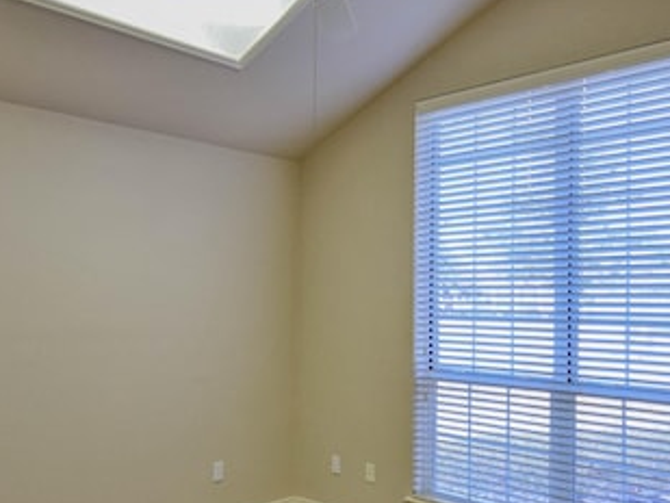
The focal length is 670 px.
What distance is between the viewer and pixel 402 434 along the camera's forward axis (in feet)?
12.7

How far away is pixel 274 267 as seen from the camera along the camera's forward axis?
14.6ft

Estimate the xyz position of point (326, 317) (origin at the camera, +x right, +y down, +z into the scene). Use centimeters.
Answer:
(-5, 44, 437)

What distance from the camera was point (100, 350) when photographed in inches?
142

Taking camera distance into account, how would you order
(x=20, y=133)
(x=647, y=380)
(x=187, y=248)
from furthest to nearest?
1. (x=187, y=248)
2. (x=20, y=133)
3. (x=647, y=380)

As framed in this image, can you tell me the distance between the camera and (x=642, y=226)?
9.57 ft

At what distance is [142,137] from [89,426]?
5.27 feet

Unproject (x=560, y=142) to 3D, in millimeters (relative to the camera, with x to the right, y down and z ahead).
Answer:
(1102, -526, 3253)

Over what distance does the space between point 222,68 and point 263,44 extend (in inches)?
10.1

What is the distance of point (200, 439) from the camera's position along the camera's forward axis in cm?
400

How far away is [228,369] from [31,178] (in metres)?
1.58

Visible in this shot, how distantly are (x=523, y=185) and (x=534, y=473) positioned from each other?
146cm

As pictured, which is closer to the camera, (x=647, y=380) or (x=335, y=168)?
(x=647, y=380)

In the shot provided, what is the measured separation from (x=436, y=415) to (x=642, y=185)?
1.64 meters

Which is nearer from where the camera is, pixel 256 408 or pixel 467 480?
pixel 467 480

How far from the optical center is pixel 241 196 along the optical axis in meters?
4.28

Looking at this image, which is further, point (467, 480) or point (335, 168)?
point (335, 168)

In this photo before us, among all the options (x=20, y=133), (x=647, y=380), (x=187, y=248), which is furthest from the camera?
(x=187, y=248)

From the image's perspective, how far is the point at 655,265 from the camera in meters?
2.86

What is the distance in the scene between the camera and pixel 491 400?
3456 millimetres

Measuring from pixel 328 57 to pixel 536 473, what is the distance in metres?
2.40

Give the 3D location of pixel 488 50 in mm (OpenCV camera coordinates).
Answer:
(826, -1059, 3609)

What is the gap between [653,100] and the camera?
116 inches
